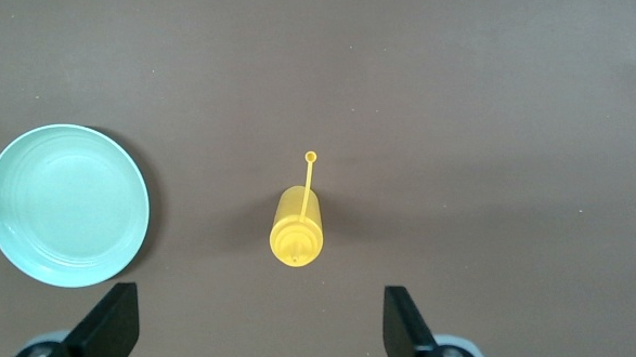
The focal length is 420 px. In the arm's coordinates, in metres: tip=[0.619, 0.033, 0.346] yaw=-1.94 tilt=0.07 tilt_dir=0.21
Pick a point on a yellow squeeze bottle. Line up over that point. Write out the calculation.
Yellow squeeze bottle: pixel (297, 227)
Going straight down, the gripper lands at: (291, 175)
Gap right in the image: about 0.009 m
Gap up in the image: about -0.026 m
Image right, in the arm's axes = (cos(yaw), sin(yaw)) = (cos(-1.94), sin(-1.94)) = (-0.361, -0.933)
Image up, in the arm's axes = (-sin(yaw), cos(yaw)) = (0.933, -0.361)
Move = gap right * image right + gap up * image up = 0.009 * (-0.361, -0.933) + (-0.026) * (0.933, -0.361) = (-0.028, 0.001) m
Target = tip + move = (0.619, 0.033) + (-0.028, 0.001) = (0.591, 0.034) m
Distance to move = sqrt((-0.028)^2 + 0.001^2) = 0.028 m
Already lined up (within 0.02 m)? 0.028 >= 0.02, so no
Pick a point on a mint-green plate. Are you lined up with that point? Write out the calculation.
Mint-green plate: pixel (66, 194)
Going straight down, the gripper lands at: (291, 175)
Gap right in the image: about -0.278 m
Gap up in the image: about -0.021 m
Image right, in the arm's axes = (cos(yaw), sin(yaw)) = (cos(-1.94), sin(-1.94)) = (-0.361, -0.933)
Image up, in the arm's axes = (-sin(yaw), cos(yaw)) = (0.933, -0.361)
Move = gap right * image right + gap up * image up = -0.278 * (-0.361, -0.933) + (-0.021) * (0.933, -0.361) = (0.081, 0.267) m
Target = tip + move = (0.619, 0.033) + (0.081, 0.267) = (0.700, 0.300) m
Distance to move = sqrt(0.081^2 + 0.267^2) = 0.279 m
Lined up (within 0.02 m)? 0.279 >= 0.02, so no
